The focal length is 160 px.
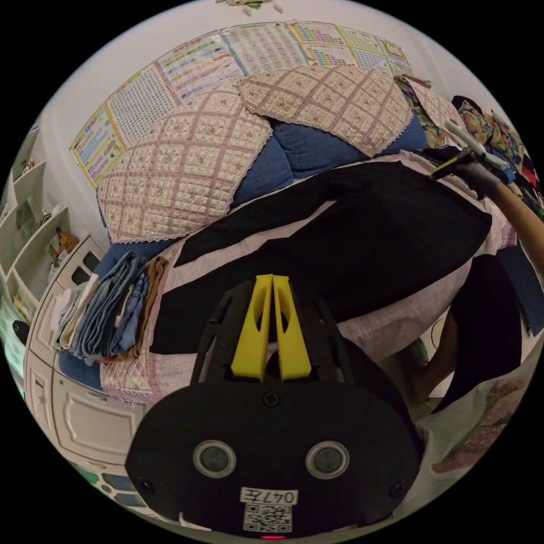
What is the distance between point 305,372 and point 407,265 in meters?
0.32

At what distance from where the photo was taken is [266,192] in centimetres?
69.3

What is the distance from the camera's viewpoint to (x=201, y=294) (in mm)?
412

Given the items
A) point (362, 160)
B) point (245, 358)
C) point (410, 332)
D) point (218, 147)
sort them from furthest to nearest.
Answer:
1. point (362, 160)
2. point (218, 147)
3. point (410, 332)
4. point (245, 358)

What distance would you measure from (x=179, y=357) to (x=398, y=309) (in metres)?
0.49

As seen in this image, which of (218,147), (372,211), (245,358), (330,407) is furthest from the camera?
(218,147)

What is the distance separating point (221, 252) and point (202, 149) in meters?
0.51

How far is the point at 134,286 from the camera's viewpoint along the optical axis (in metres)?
0.50

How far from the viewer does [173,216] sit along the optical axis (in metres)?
0.64

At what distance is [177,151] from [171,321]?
2.403 feet

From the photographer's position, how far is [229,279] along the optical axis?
1.340 ft

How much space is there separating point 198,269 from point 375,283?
1.645 feet

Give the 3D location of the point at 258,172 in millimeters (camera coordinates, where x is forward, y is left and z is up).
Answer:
(628, 65, 464)

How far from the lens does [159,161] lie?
525 millimetres

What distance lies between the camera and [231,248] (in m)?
0.51

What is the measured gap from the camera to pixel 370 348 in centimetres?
24.2

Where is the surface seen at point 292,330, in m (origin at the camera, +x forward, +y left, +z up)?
(0.078, -0.010, -0.027)

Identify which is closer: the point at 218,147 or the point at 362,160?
the point at 218,147

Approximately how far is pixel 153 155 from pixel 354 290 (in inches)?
38.75

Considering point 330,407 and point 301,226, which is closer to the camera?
point 330,407

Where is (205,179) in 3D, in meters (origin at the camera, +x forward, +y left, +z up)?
(0.591, 0.295, 0.422)

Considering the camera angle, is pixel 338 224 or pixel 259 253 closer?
pixel 338 224

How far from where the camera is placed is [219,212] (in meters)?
0.68
